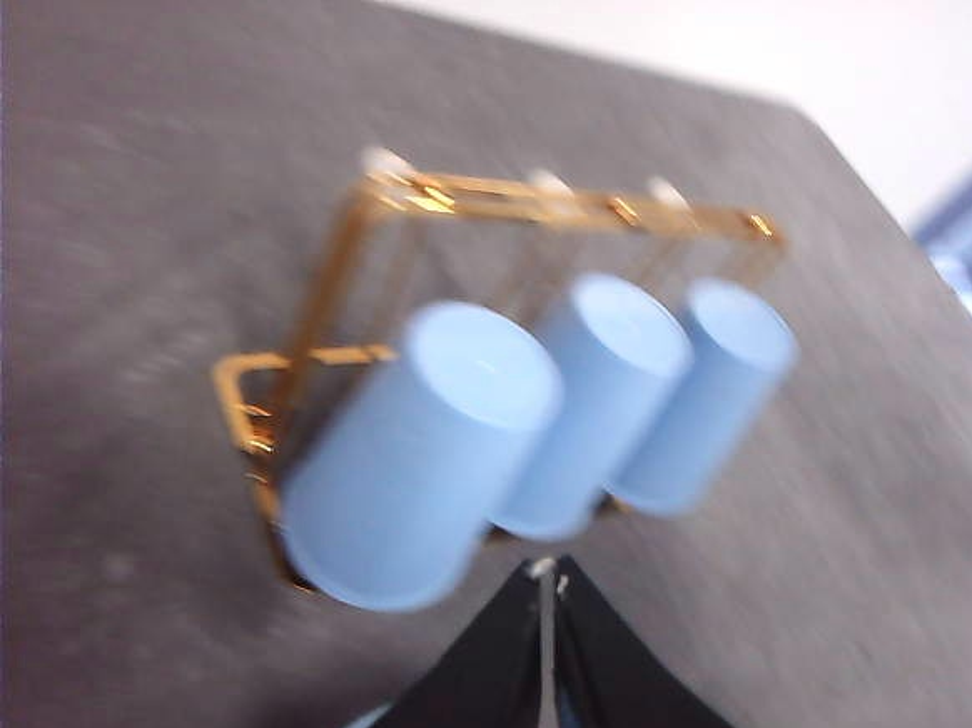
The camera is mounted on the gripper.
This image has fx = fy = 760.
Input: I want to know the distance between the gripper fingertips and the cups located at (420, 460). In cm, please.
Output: 13.9 cm.
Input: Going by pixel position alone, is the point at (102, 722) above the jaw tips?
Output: No.
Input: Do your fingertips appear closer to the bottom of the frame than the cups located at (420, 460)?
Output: Yes.
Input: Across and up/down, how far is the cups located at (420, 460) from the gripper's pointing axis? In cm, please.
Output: Left 4.4 cm / down 3.7 cm.
